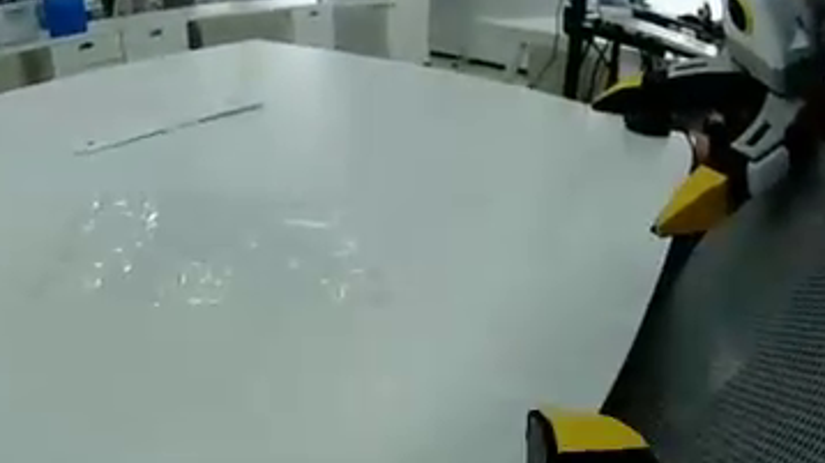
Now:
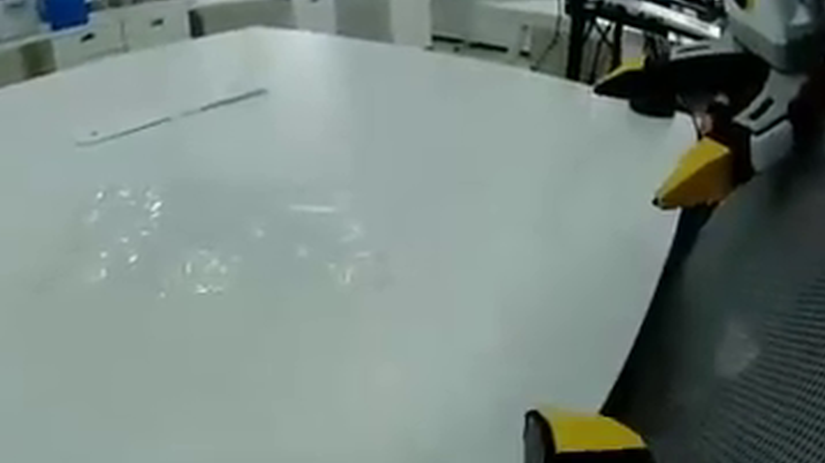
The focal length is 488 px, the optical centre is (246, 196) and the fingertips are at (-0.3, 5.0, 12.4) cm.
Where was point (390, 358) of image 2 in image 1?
[383, 371]
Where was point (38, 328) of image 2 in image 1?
[32, 335]
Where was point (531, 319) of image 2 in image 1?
[523, 334]
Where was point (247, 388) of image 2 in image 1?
[239, 397]
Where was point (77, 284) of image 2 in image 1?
[72, 291]
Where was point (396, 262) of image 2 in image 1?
[391, 279]
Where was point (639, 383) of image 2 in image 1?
[630, 397]
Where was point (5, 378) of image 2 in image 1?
[0, 380]
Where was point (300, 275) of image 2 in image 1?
[295, 288]
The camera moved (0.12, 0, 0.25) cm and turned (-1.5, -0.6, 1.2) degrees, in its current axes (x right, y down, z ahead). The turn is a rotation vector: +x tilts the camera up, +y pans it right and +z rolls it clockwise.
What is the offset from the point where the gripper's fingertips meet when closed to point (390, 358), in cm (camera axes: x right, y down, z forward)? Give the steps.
Match in image 1: (383, 371)
Lens distortion: too large to triangulate
Depth by eye ≈ 24.6 cm
Right of the camera ≈ 7.8 cm
Down from the camera ≈ 8.8 cm
From the fingertips = (right, down, depth) − fingertips = (7.8, 8.8, 24.6) − (-0.3, 5.0, 12.4) = (8.1, 3.8, 12.2) cm
Would closing now pinch that exact spot? no
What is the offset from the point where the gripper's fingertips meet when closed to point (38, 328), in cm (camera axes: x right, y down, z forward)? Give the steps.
Match in image 1: (32, 335)
Lens distortion: too large to triangulate
Depth by eye ≈ 29.1 cm
Right of the camera ≈ -13.6 cm
Down from the camera ≈ 8.7 cm
From the fingertips = (right, down, depth) − fingertips = (-13.6, 8.7, 29.1) − (-0.3, 5.0, 12.4) = (-13.3, 3.7, 16.7) cm
Would closing now pinch that exact spot? no
